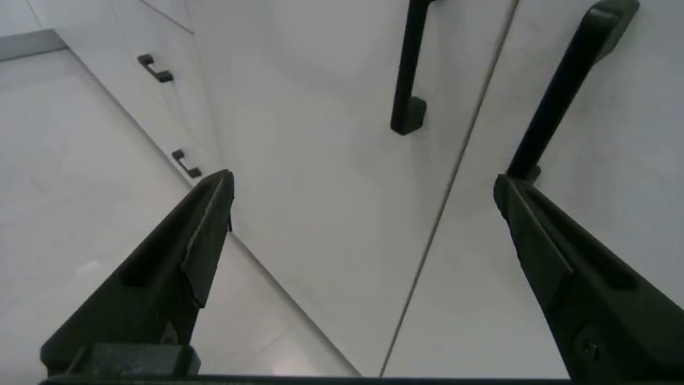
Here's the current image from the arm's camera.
**what is distance of the point at (642, 185) to the camera
Reply in plain English.**
The point at (642, 185) is at a depth of 157 mm.

**Give the depth of the point at (654, 189) relative to the camera. Reply in plain English.**
In this image, the depth of the point at (654, 189) is roughly 154 mm.

**what depth is the point at (442, 43) at
Reply in plain English.**
The image puts the point at (442, 43) at a depth of 192 mm.

**How much deeper does the point at (241, 280) sit in the image than the point at (488, 291)? Reply in plain English.**
Along the viewing axis, the point at (241, 280) lies beyond the point at (488, 291) by 601 mm.

**Who is nearer to the camera, the point at (438, 67) or the point at (526, 82)? Reply in plain English.**
Measured from the camera, the closer of the point at (438, 67) and the point at (526, 82) is the point at (526, 82).

**Estimate, in the real 3D scene, the distance from the point at (488, 291) to the point at (642, 185). Reply in plain English.**
The 3D distance between the point at (488, 291) and the point at (642, 185) comes to 122 mm.

**How far off is the point at (526, 82) from the point at (438, 67)? Reply in plain English.**
Straight-line distance, the point at (438, 67) to the point at (526, 82): 49 mm.

